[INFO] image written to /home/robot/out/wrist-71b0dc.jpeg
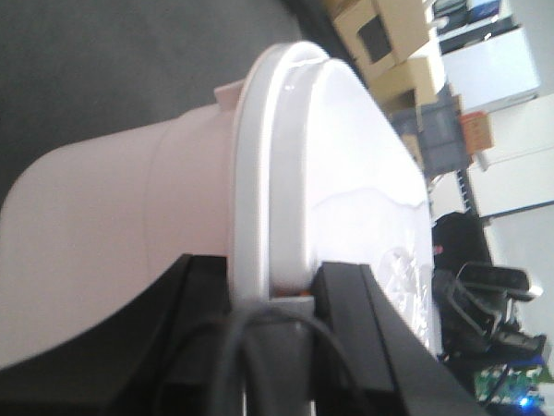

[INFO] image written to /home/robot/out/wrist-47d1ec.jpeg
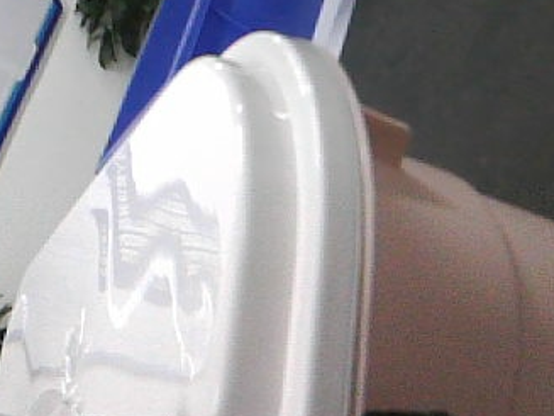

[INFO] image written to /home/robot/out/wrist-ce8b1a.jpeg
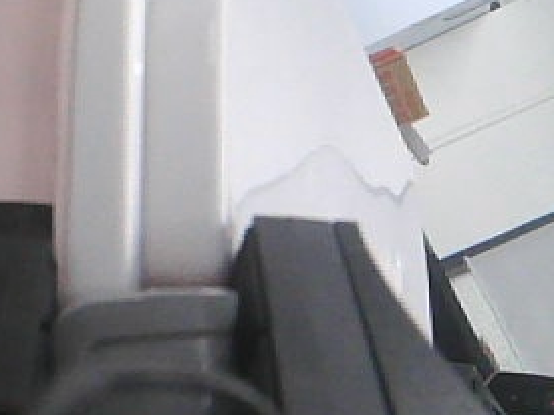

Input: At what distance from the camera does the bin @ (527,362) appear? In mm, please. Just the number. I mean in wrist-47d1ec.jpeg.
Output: 145
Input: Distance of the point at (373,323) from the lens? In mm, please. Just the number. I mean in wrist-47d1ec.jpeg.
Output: 134
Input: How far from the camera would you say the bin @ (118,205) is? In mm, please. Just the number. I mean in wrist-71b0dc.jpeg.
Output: 182
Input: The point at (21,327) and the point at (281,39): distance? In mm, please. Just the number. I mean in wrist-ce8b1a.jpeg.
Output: 86
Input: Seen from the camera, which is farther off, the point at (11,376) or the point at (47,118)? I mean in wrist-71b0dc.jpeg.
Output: point at (47,118)
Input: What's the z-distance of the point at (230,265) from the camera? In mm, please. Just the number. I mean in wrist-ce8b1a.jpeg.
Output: 108
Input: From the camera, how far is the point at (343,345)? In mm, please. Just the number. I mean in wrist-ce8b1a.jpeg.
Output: 92
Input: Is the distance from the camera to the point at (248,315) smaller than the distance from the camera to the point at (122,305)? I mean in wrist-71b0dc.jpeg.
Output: Yes
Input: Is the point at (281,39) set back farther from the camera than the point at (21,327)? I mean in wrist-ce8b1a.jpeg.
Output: Yes
